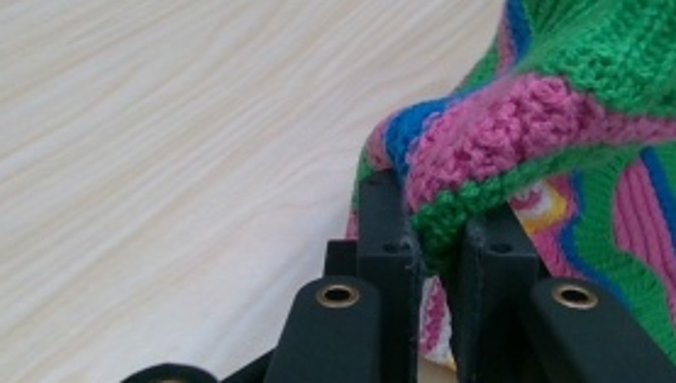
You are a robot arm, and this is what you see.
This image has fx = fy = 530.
Prompt: Find the distance between pixel x=86, y=32 and the camera.
Response: About 12 in.

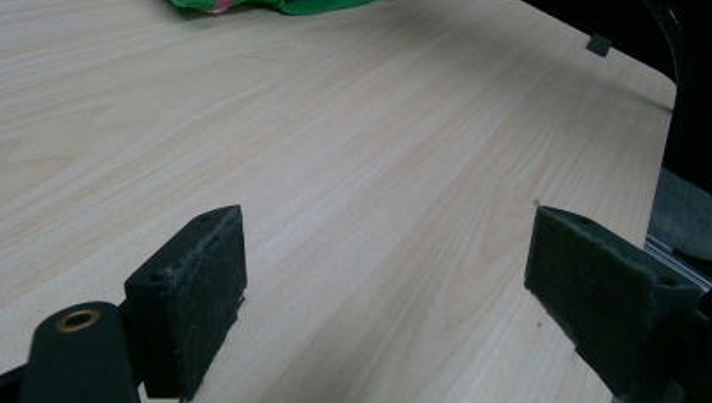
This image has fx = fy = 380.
Prompt: Find the distance between pixel x=278, y=74 and the camera.
Response: About 9 in.

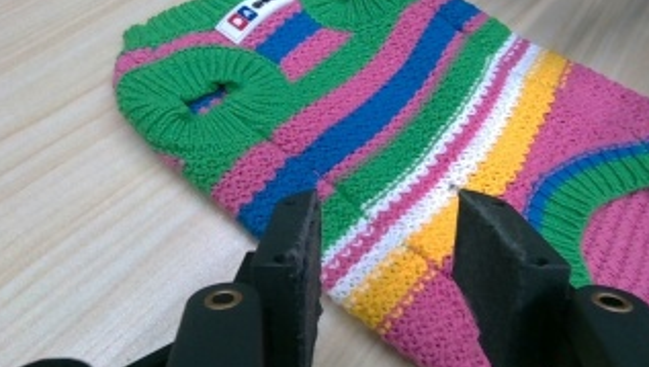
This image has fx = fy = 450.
Prompt: Find the distance between pixel x=162, y=101 and the camera.
Response: About 7 in.

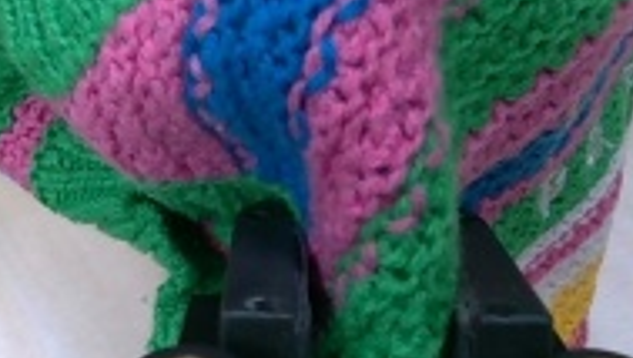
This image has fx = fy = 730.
Prompt: Find the distance between pixel x=95, y=122 and the camera.
Response: About 3 in.

